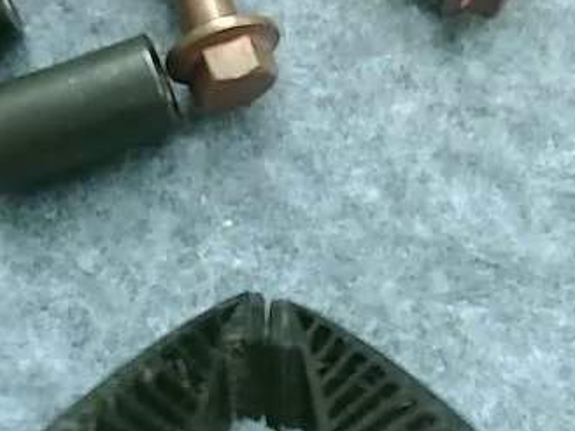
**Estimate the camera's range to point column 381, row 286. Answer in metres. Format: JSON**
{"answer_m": 0.140}

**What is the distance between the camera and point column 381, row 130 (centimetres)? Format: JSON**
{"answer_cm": 14.3}

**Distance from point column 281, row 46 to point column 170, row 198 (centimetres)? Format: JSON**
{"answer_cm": 3.5}

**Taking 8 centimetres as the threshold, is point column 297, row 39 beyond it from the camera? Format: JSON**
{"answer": true}

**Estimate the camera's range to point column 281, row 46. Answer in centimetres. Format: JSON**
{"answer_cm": 14.5}

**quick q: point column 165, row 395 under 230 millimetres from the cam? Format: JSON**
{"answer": true}

